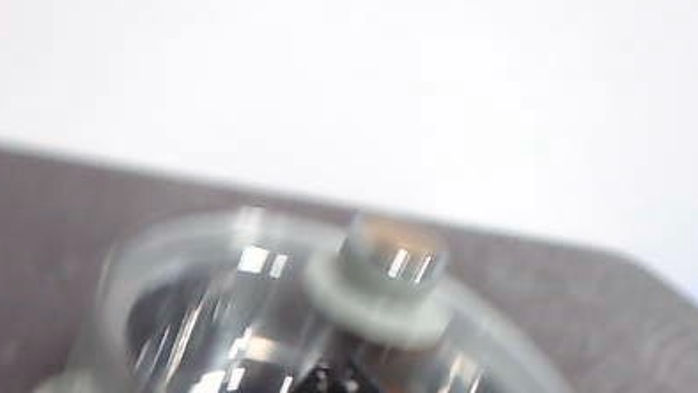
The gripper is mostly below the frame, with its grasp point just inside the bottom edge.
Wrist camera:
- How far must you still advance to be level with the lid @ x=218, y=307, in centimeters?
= 24.4
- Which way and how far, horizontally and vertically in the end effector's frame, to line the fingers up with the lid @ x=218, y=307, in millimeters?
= left 58, down 106
